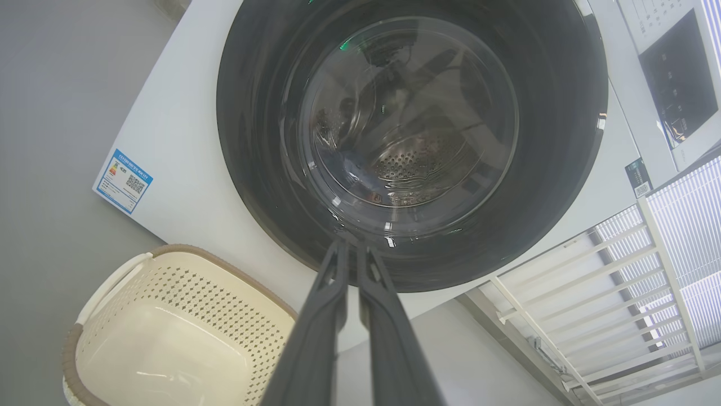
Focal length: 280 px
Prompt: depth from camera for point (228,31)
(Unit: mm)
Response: 323

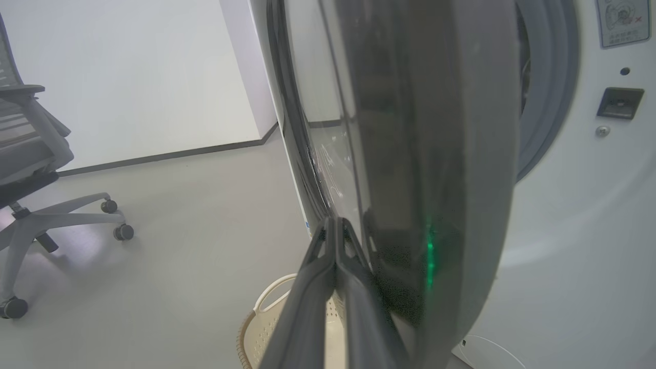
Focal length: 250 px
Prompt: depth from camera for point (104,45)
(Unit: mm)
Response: 1631

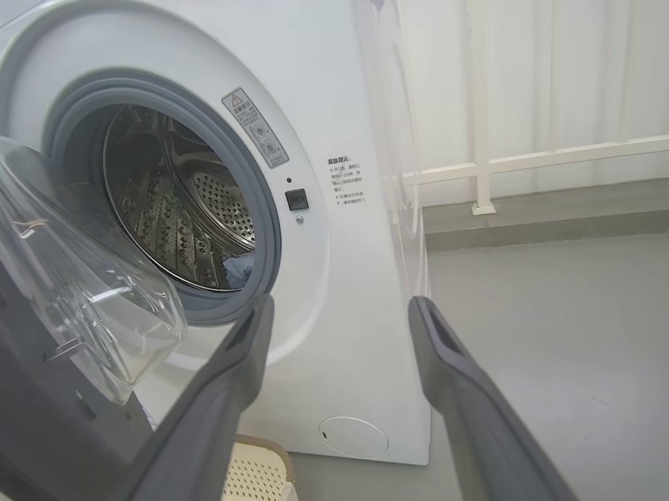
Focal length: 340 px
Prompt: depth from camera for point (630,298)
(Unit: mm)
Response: 790

